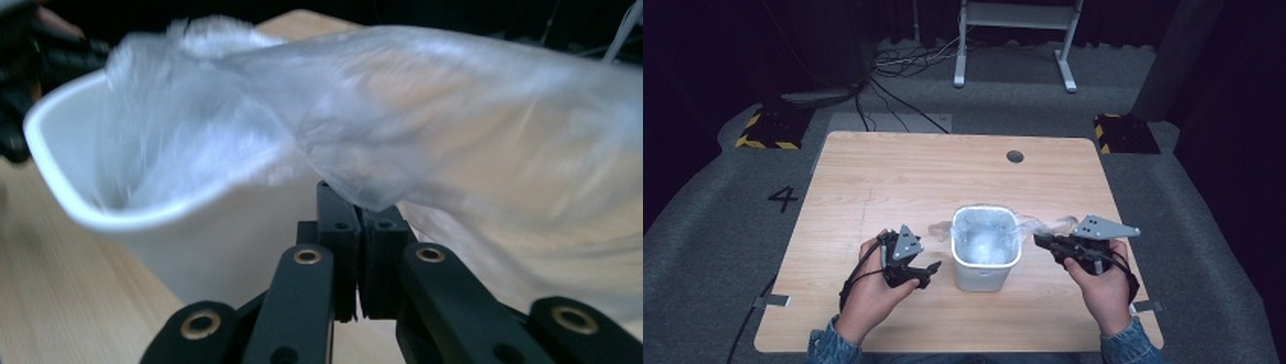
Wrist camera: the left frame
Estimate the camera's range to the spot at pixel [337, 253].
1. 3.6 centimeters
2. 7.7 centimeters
2
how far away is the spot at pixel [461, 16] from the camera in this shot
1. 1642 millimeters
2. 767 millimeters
1
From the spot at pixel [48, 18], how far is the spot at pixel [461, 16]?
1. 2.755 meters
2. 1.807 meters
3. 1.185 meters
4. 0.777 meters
2
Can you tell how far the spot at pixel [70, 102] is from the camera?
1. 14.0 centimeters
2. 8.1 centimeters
1
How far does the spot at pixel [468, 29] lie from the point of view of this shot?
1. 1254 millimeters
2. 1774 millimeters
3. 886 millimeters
2
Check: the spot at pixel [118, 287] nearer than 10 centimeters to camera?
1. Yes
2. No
2
